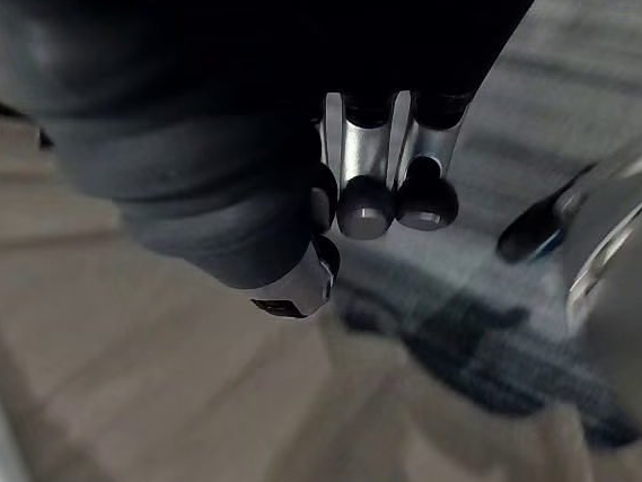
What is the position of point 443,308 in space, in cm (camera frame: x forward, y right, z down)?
(59.6, 21.6, 11.9)

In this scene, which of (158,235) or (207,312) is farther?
(207,312)

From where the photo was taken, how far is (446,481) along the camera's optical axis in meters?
0.246

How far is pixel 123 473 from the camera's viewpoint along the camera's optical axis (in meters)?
0.180

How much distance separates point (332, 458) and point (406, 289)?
0.421m

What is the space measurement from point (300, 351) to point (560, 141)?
0.475 meters

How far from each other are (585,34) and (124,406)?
0.680 m

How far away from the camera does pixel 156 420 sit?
0.217 meters

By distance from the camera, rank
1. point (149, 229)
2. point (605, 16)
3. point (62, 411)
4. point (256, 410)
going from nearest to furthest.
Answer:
point (149, 229) < point (62, 411) < point (256, 410) < point (605, 16)

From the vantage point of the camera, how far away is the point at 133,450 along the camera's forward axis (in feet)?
0.638

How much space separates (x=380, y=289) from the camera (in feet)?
2.114

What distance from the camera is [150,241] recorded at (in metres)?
0.062

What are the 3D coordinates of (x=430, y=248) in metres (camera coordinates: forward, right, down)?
(0.599, 0.192, 0.014)

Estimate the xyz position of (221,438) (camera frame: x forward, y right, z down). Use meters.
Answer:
(0.220, -0.065, 0.130)

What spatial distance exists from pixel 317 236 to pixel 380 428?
23.7 centimetres

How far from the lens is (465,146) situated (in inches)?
21.95

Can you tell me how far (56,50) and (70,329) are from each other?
0.303m

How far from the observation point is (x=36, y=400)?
204 mm

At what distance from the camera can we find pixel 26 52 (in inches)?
1.55

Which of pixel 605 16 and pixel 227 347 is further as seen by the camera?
pixel 605 16

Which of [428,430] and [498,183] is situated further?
[498,183]

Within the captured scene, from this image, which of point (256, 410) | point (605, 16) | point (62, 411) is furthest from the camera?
point (605, 16)

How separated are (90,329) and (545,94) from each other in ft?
2.064
